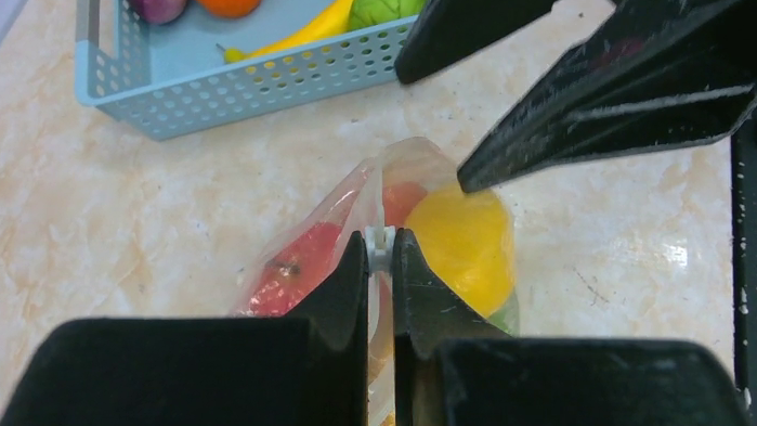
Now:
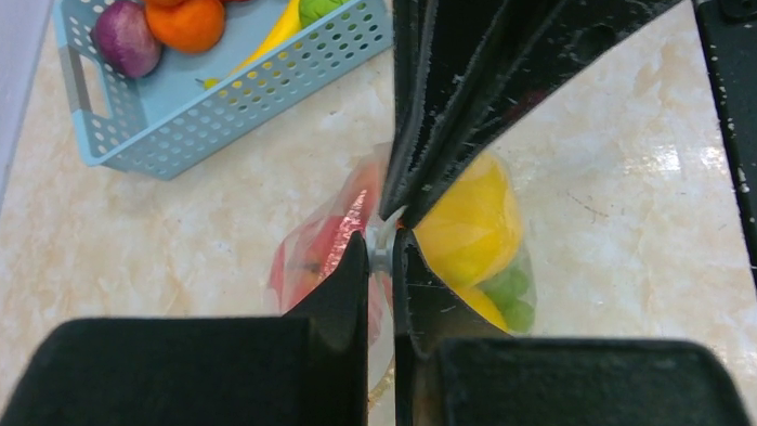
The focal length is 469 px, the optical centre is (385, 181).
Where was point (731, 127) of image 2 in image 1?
[743, 246]
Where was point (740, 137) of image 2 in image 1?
[749, 258]
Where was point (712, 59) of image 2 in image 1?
[738, 175]
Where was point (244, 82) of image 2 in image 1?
[276, 65]
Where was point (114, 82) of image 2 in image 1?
[127, 21]
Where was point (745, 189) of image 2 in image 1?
[744, 310]
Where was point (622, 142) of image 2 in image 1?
[637, 232]
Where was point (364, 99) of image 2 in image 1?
[390, 116]
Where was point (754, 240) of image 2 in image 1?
[743, 362]
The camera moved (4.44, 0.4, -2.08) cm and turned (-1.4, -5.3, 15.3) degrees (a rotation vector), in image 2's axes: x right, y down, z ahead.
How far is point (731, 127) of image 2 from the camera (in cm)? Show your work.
Match in image 1: (743, 246)
Lens distortion: small
With the camera's turn undone = (743, 246) rotated by (1.4, 5.3, -15.3) degrees = (820, 129)
Shift in x = 820 - 731 = 89 px
Pixels from centre = 820 - 385 = 435 px
Depth = (focal length · move right - pixels from centre · move ahead) / shift = (469 · 4.44 - 435 · (-2.08)) / 89 = (2082.36 - (-904.8)) / 89 = 2987.16 / 89 = 33.6 cm
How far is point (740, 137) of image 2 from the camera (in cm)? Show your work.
Match in image 1: (749, 258)
Lens distortion: small
With the camera's turn undone = (749, 258) rotated by (1.4, 5.3, -15.3) degrees = (830, 140)
Shift in x = 830 - 740 = 90 px
Pixels from centre = 830 - 385 = 445 px
Depth = (focal length · move right - pixels from centre · move ahead) / shift = (469 · 4.44 - 445 · (-2.08)) / 90 = (2082.36 - (-925.6)) / 90 = 3007.96 / 90 = 33.4 cm
